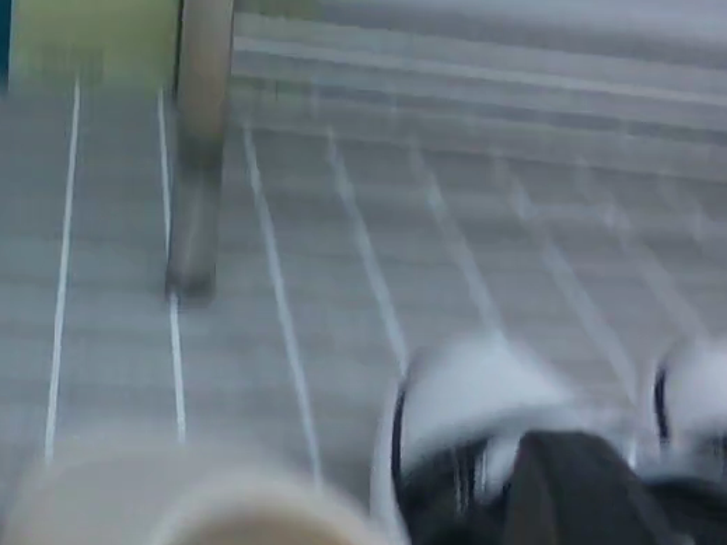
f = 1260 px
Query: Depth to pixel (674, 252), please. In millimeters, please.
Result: 657 mm.
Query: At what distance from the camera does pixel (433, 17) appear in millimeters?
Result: 740 mm.
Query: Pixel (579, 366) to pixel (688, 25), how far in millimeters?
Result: 313 mm.
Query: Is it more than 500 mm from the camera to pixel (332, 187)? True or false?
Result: True.
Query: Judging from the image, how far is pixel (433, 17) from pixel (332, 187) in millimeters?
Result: 146 mm.
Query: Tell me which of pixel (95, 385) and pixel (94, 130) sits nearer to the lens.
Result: Pixel (95, 385).
